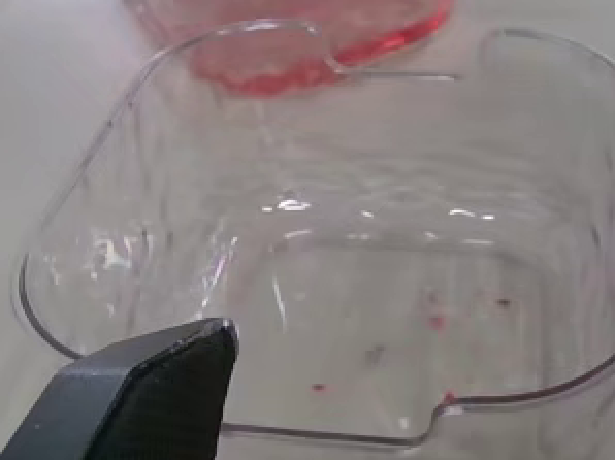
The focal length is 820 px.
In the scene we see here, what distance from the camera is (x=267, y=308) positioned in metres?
0.275

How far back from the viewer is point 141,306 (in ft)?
0.901

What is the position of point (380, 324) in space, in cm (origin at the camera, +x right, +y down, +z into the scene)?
(2.4, 3.1, 26.4)

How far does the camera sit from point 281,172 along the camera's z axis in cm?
32.0

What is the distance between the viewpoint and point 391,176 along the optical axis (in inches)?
12.46

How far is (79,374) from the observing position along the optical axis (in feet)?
0.260

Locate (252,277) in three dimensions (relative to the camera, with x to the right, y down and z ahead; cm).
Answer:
(-1.8, 1.7, 28.7)

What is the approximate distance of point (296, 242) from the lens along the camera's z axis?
300mm

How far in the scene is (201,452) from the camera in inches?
3.53

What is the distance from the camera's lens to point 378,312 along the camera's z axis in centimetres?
26.8

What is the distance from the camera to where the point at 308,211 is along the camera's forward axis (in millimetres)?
309
